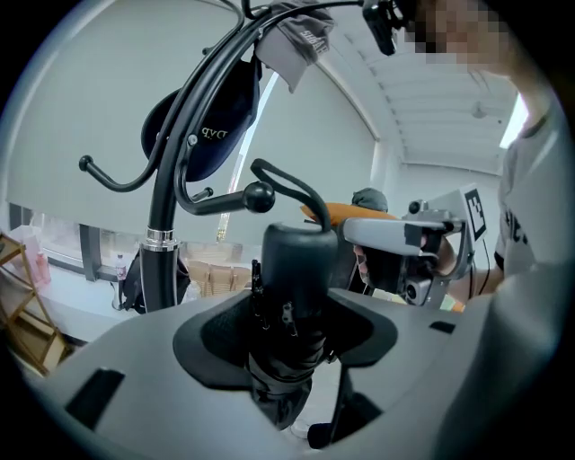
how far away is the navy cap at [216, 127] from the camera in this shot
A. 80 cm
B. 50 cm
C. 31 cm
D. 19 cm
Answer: D
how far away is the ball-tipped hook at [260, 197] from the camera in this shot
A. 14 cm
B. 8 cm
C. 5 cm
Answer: B
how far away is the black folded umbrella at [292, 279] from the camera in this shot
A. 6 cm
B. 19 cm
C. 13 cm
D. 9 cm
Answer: D
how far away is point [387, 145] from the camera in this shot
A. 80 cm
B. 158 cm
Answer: B
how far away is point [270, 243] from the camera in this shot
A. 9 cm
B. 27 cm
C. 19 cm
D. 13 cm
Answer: A
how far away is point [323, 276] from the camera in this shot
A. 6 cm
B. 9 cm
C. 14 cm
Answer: B
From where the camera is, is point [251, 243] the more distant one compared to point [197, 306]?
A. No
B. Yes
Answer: B
